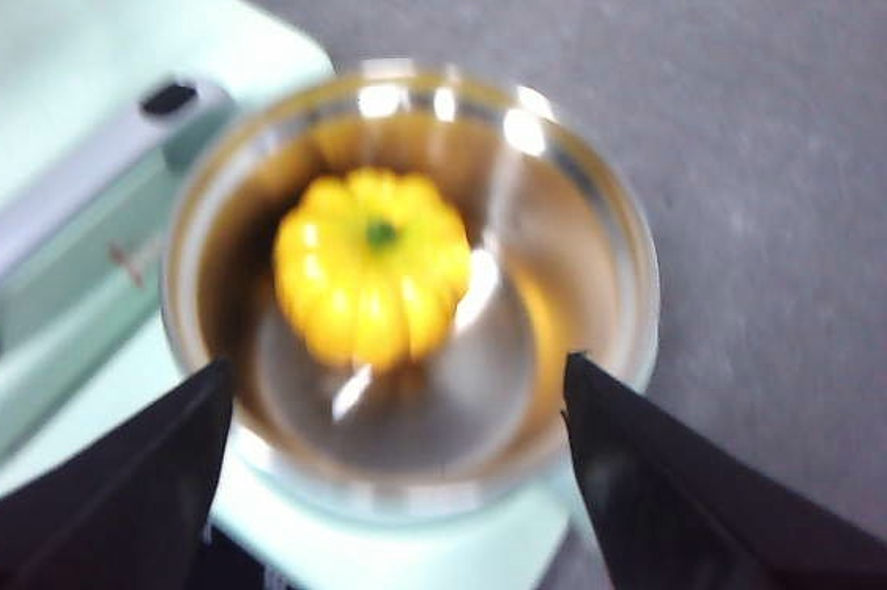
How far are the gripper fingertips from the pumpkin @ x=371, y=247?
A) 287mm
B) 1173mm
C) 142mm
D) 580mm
C

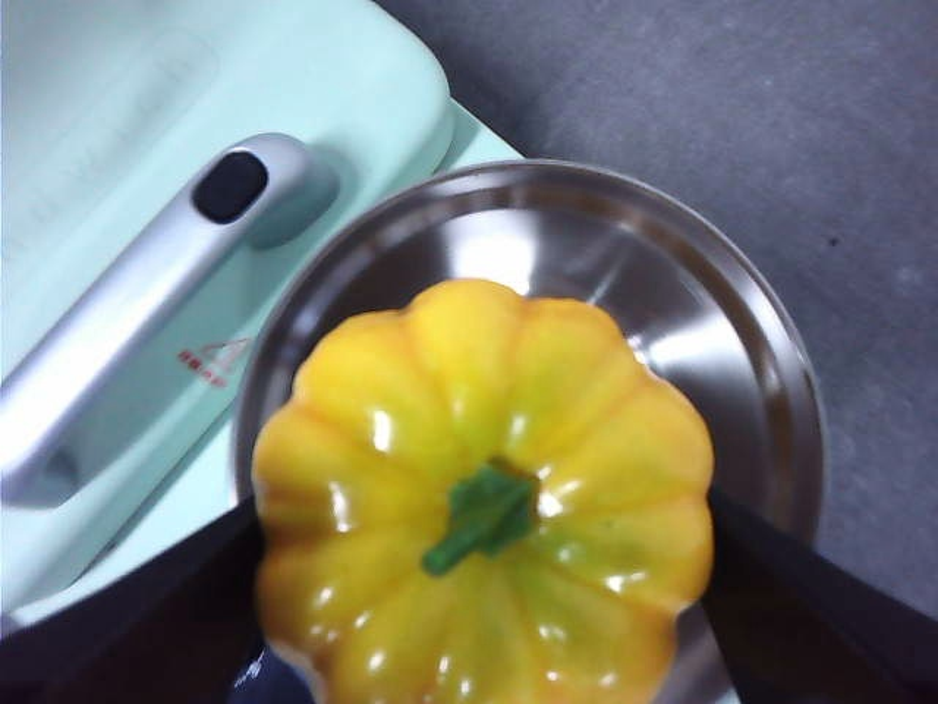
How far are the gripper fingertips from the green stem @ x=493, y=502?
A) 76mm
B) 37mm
B

